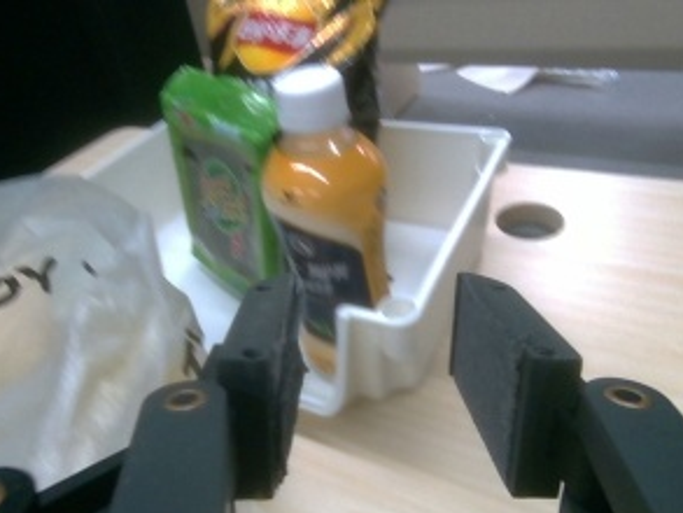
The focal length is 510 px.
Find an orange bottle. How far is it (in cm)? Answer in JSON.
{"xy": [325, 166], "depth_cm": 22.0}
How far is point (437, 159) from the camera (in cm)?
36.8
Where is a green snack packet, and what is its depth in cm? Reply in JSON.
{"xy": [220, 115], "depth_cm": 29.4}
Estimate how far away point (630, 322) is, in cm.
30.5
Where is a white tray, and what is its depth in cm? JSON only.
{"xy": [441, 157], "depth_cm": 36.5}
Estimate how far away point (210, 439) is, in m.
0.061
